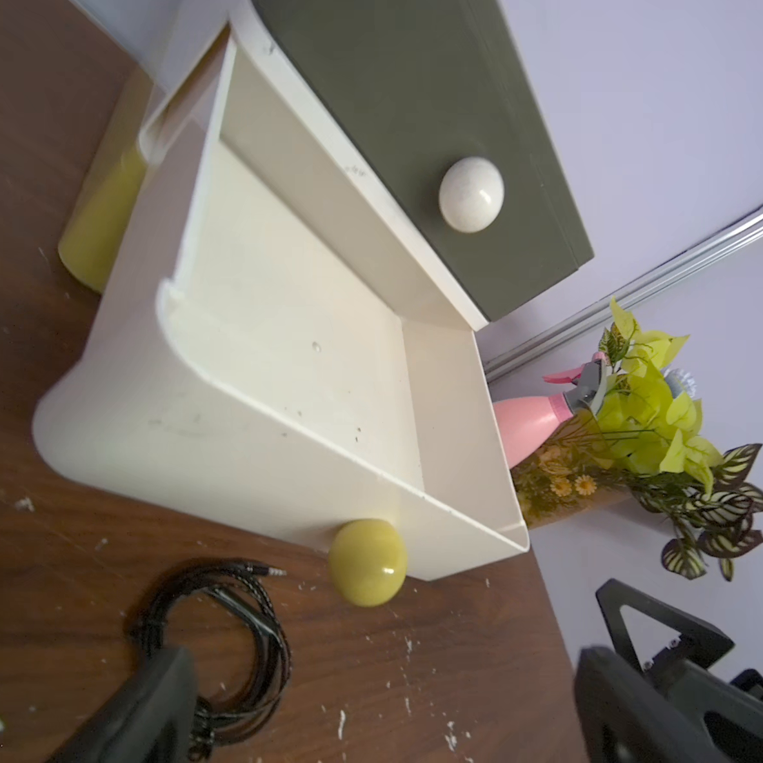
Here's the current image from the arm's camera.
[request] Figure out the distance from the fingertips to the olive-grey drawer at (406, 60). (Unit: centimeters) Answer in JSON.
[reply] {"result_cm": 18.8}
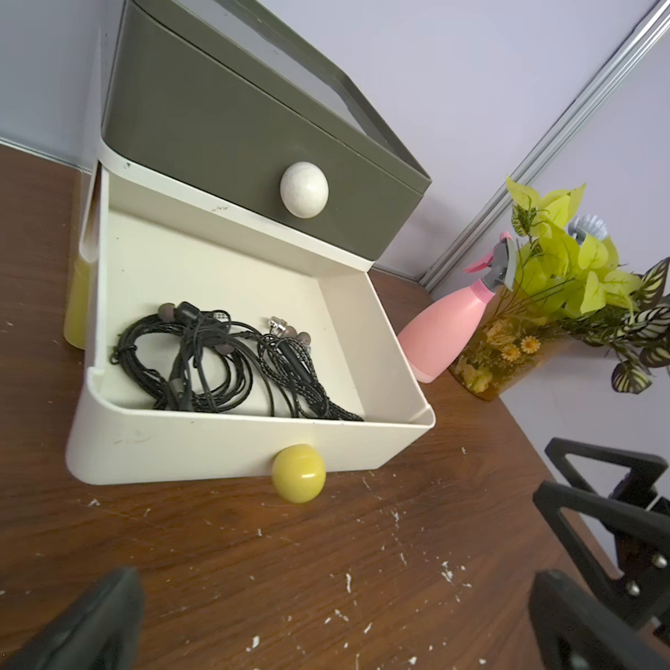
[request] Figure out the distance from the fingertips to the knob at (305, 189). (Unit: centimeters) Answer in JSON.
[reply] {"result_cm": 19.3}
